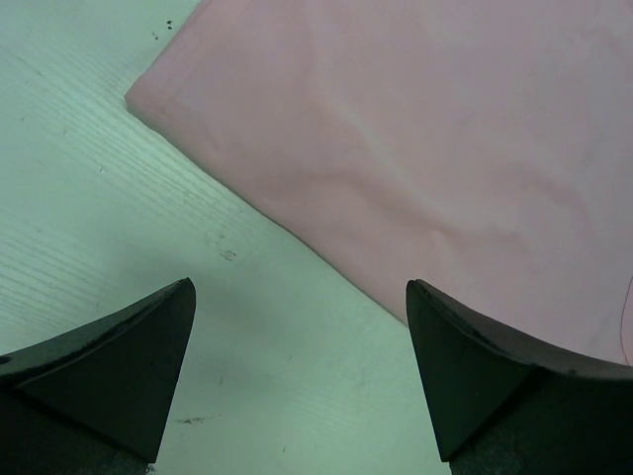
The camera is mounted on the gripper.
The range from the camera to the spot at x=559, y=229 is 0.371 m.
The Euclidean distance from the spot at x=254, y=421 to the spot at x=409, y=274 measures 0.151 m.
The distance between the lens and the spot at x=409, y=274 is 0.295 m.
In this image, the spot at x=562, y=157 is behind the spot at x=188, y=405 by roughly 0.131 m.
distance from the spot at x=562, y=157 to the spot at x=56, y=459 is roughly 0.427 m
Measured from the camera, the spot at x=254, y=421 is 0.255 m away.
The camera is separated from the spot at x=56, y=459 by 0.072 m.
